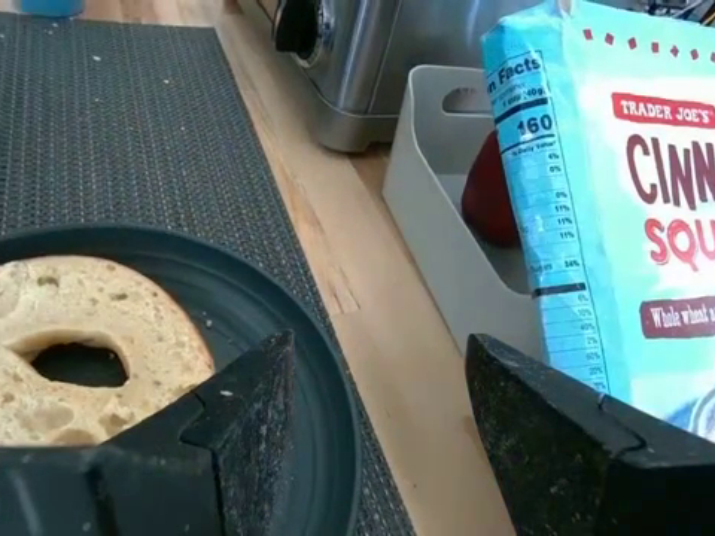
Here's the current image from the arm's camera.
To be in line with the bagel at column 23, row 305, the fingertips should slide 13.2 cm left.
The fingertips would draw even with the bagel after a forward move of 7.1 cm.
